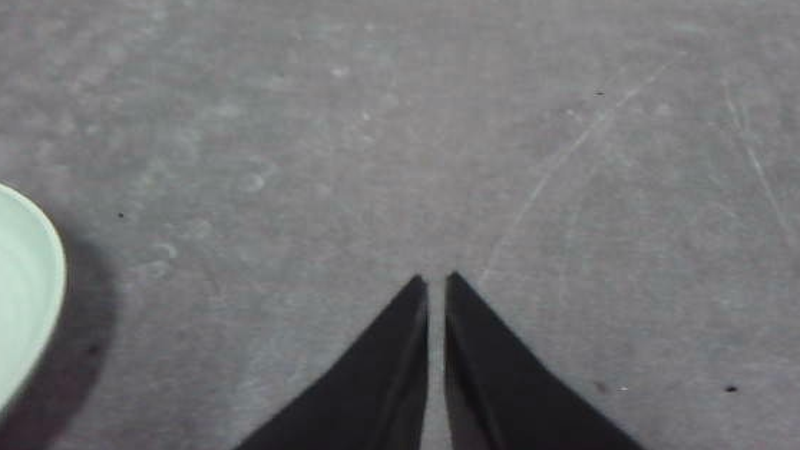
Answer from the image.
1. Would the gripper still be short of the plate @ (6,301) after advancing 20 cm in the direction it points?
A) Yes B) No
B) No
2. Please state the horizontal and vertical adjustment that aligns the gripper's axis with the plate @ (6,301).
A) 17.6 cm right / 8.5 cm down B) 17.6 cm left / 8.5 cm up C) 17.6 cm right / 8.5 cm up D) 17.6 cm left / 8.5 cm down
D) 17.6 cm left / 8.5 cm down
